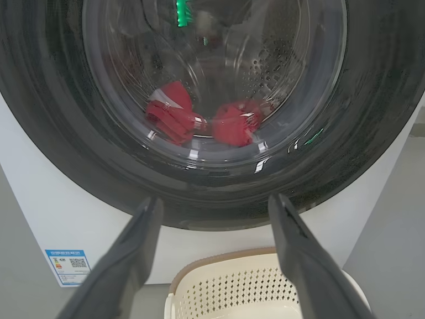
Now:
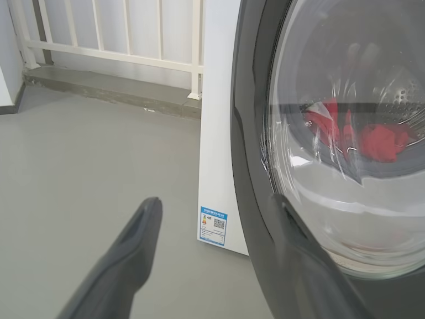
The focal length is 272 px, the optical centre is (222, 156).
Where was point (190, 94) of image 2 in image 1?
hidden
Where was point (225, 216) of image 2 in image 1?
[81, 252]
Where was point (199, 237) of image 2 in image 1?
[62, 283]
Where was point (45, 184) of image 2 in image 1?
out of view
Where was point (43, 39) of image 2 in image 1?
out of view
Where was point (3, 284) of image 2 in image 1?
out of view
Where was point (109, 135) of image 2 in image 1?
out of view
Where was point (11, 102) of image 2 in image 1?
out of view
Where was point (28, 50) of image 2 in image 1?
out of view
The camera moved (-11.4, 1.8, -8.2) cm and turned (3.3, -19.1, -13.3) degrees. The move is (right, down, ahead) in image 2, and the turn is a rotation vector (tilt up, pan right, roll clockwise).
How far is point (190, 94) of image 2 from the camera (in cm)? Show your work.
Same point in image 1: hidden, so can't triangulate
Depth ≈ 127.4 cm
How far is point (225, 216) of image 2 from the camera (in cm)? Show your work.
Same point in image 1: (81, 252)
Lens distortion: small
With the camera's turn undone = (81, 252) rotated by (-3.3, 19.1, 13.3) degrees = (163, 236)
Parallax in x = 163 - 225 = -62 px
Pixels from centre = 163 - 222 = -59 px
Depth = (focal length * move right - pixels from centre * move ahead) / parallax = (272 * (-11.4) - (-59) * (-8.2)) / (-62) = (-3100.8 - 483.8) / (-62) = -3584.6 / (-62) = 57.8 cm
